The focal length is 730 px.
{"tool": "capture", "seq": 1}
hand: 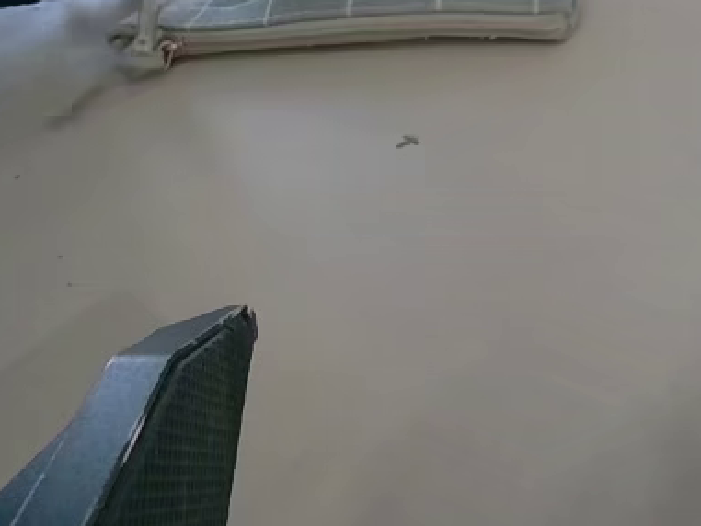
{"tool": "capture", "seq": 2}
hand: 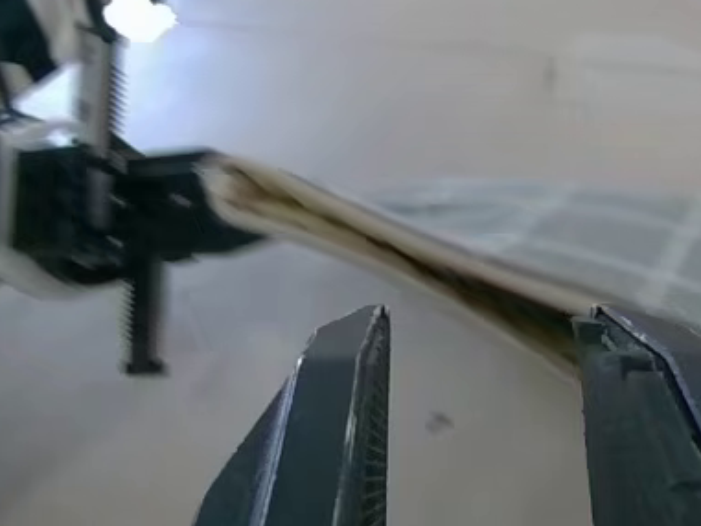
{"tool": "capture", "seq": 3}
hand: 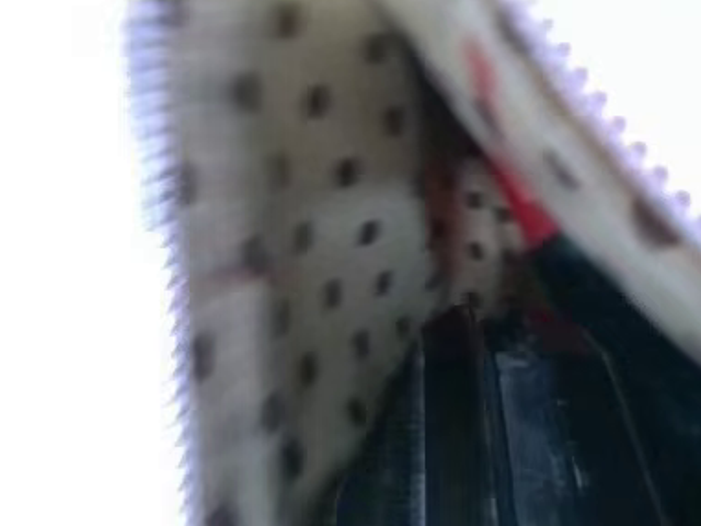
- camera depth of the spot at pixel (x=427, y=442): 6.2 cm.
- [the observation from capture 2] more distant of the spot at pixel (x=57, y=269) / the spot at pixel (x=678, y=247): The spot at pixel (x=57, y=269).
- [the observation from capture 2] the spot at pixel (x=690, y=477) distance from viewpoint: 6.0 cm.
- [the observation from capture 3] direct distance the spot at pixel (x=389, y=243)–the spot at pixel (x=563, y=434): 3.4 cm.
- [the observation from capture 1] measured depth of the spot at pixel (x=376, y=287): 20.9 cm.
